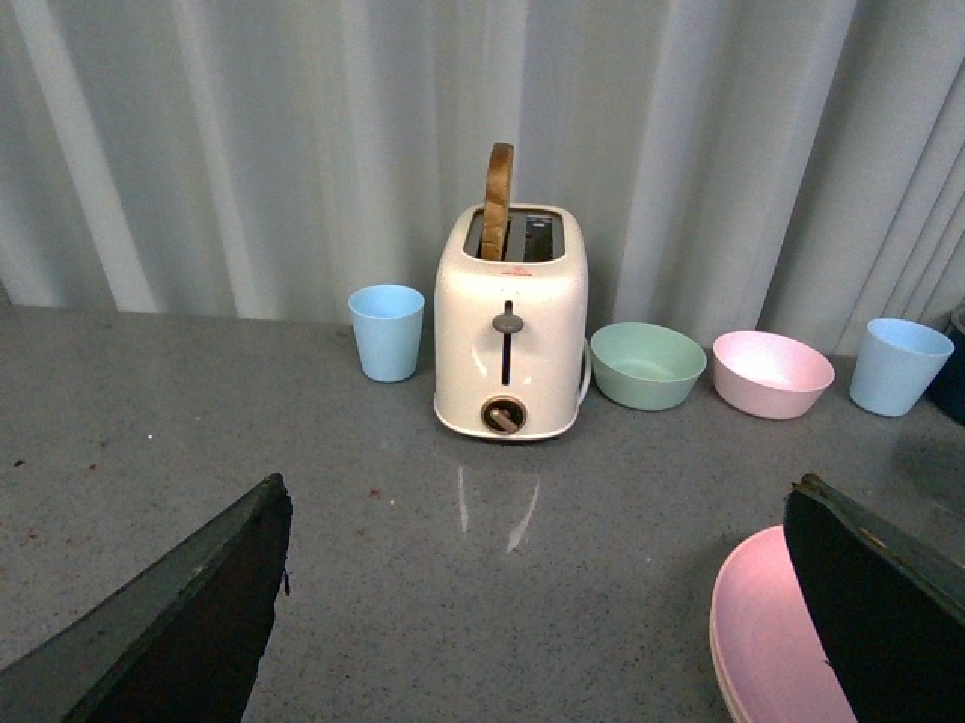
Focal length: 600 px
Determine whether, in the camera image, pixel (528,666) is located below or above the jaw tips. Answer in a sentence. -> In the camera image, pixel (528,666) is below the jaw tips.
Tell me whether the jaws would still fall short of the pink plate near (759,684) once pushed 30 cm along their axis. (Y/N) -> N.
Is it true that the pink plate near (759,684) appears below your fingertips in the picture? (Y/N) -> Y.
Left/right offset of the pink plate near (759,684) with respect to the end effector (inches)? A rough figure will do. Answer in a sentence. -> For the fingers to line up with the pink plate near (759,684), the hand should shift 6 in to the right.
